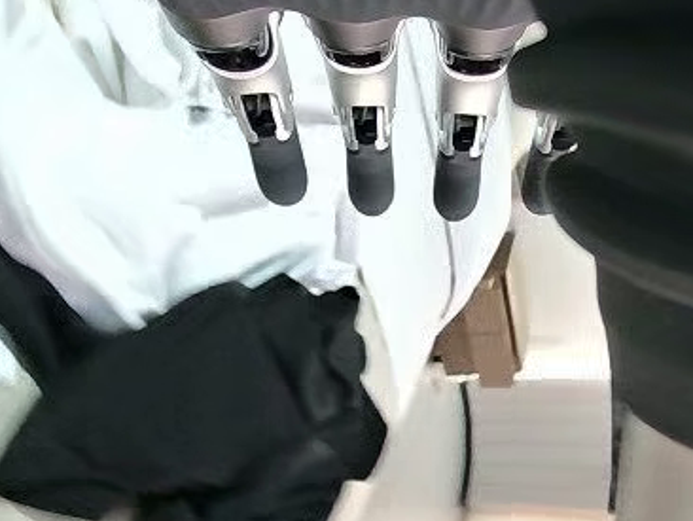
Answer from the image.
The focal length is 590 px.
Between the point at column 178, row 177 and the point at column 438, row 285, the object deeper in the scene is the point at column 438, row 285.
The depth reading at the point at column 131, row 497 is 341 millimeters.
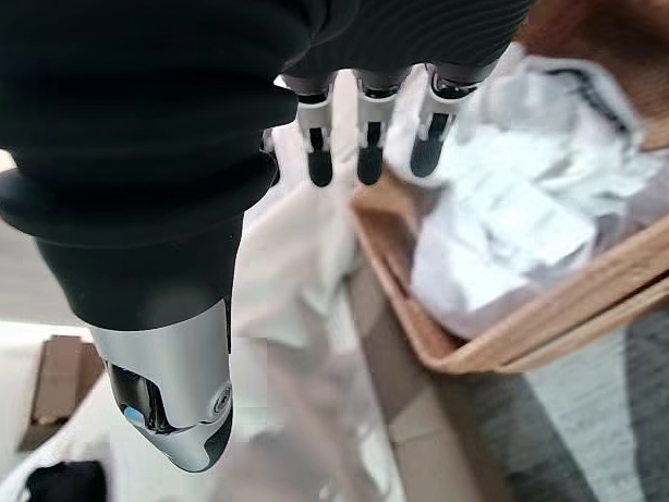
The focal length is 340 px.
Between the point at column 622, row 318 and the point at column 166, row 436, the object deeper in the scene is the point at column 622, row 318.
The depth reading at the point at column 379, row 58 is 100 millimeters.
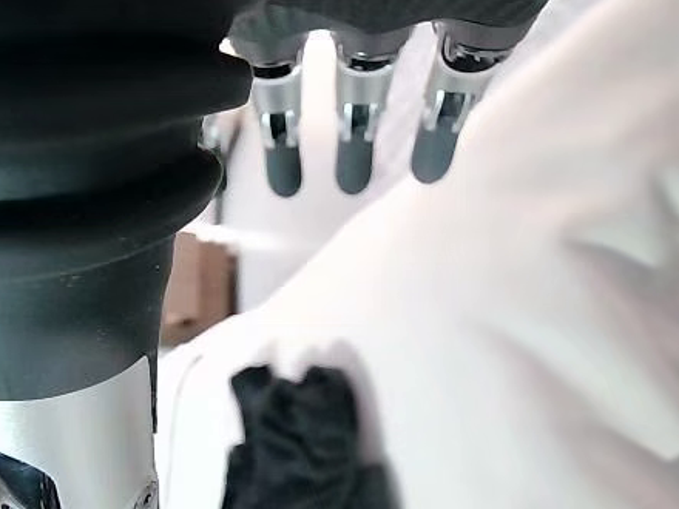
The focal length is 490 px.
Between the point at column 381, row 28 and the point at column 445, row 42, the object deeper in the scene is the point at column 445, row 42.
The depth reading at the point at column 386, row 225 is 491 millimeters.
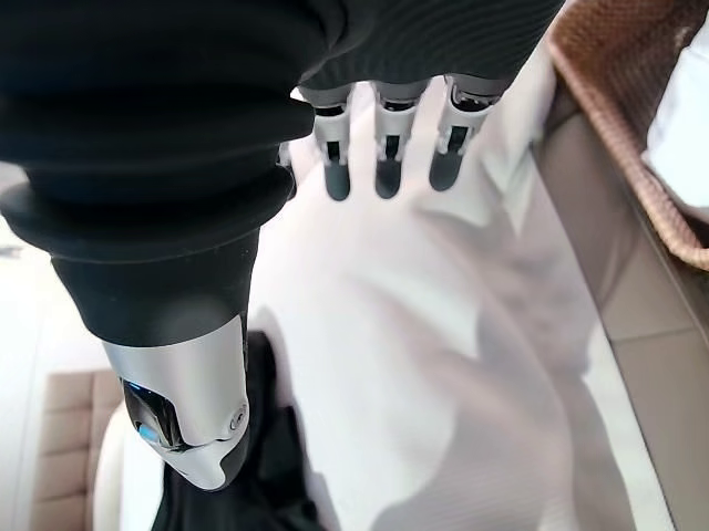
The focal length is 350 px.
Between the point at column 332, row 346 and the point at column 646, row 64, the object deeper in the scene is the point at column 646, row 64.
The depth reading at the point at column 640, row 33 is 367 millimeters.
